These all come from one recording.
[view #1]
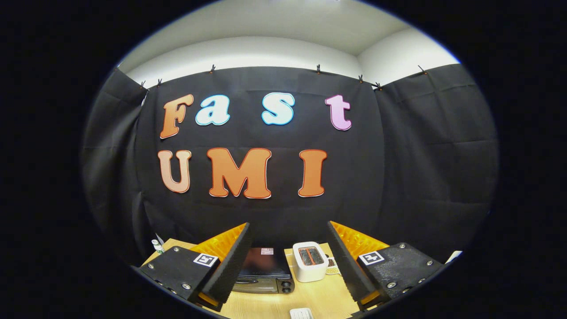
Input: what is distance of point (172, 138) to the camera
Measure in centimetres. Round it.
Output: 70 centimeters
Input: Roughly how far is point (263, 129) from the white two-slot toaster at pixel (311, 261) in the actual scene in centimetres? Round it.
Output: 78 centimeters
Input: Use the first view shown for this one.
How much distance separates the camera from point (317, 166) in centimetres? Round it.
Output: 83 centimeters
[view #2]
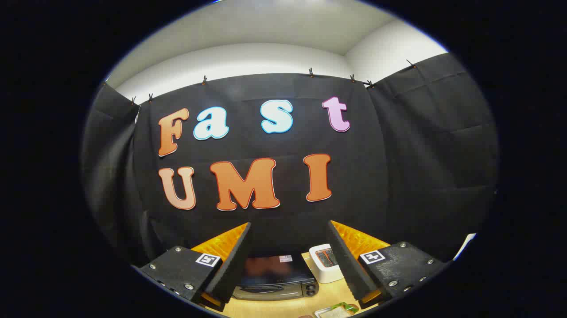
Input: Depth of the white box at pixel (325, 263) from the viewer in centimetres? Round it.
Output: 45 centimeters
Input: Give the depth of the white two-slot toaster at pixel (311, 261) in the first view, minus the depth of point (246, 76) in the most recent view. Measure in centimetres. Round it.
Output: -37 centimeters
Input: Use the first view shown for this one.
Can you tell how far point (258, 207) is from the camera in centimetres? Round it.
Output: 77 centimeters
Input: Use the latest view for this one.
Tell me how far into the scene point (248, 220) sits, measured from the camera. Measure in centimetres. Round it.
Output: 74 centimeters
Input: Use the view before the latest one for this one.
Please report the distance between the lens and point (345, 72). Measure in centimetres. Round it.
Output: 106 centimeters
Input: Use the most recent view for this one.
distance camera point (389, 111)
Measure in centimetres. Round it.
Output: 88 centimeters
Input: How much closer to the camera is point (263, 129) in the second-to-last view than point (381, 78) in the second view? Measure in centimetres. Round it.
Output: 14 centimeters
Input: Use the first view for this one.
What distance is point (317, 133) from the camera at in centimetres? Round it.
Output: 84 centimeters
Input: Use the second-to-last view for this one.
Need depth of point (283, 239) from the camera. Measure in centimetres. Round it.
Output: 78 centimeters
